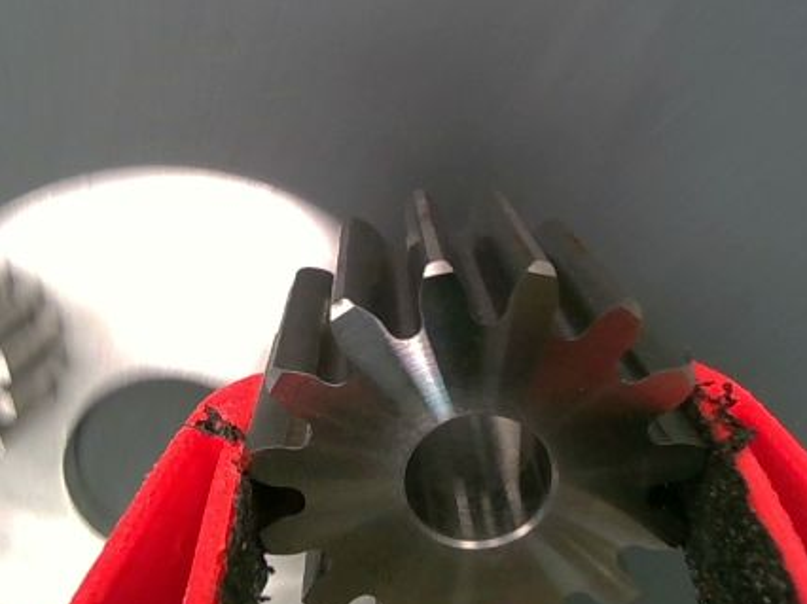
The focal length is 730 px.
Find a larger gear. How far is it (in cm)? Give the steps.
Position in the image: (465, 419)
Endpoints: (268, 373), (666, 484)
Span in pixels = sqrt((666 - 268)^2 + (484 - 373)^2) = 413 px
True span ≈ 4.4 cm
Distance = focal length * true span / span in pixels = 730 * 4.4 / 413 = 7.8 cm
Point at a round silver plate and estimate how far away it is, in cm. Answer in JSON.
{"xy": [167, 264], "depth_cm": 16.9}
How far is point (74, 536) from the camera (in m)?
0.178
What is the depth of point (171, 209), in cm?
16.9
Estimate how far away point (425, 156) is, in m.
0.179
